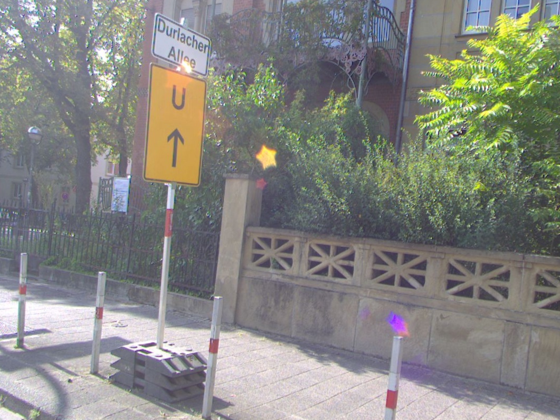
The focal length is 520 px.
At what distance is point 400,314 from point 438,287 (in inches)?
21.2

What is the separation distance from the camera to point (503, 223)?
18.8ft

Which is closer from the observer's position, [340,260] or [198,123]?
[198,123]

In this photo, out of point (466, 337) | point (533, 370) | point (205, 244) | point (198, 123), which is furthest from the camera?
point (205, 244)

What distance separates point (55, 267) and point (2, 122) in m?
28.9

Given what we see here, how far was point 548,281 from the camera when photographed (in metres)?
5.71

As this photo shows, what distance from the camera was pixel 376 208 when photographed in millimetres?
6603

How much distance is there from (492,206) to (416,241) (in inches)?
38.3

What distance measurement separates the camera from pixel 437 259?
19.1ft

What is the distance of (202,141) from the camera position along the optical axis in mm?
4625

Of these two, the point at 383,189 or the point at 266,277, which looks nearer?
the point at 383,189

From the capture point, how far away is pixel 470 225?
225 inches

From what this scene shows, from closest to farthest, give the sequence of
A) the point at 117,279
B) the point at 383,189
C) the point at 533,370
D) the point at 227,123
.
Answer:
the point at 533,370, the point at 383,189, the point at 227,123, the point at 117,279

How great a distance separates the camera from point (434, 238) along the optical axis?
5.92 meters

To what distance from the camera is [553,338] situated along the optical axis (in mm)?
5072

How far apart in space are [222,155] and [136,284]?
2.46 meters

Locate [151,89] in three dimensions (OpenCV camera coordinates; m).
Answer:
(-1.01, -0.90, 4.26)

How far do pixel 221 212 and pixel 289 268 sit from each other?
1.60 meters

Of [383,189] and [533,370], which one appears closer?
[533,370]

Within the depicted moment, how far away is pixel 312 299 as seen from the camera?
21.7 ft

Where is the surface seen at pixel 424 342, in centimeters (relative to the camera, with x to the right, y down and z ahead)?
(166, 147, 582)

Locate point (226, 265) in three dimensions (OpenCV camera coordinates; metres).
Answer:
(-0.75, 0.75, 7.42)

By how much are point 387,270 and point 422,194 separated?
37.9 inches
